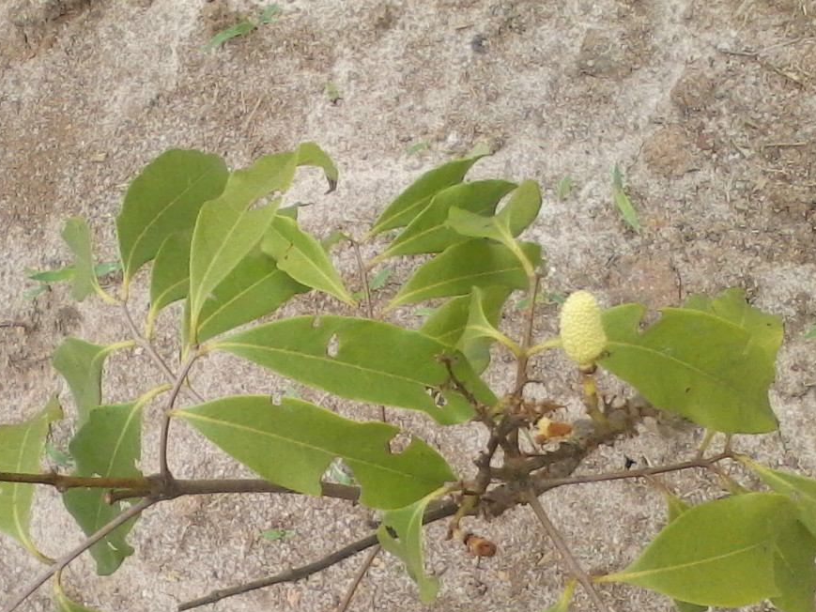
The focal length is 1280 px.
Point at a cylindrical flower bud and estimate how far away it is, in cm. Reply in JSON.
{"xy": [581, 328], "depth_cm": 34.6}
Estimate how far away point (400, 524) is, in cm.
38.5
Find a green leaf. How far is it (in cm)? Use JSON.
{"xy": [362, 361], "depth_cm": 38.5}
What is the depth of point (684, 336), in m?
0.364
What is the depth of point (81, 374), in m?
0.418
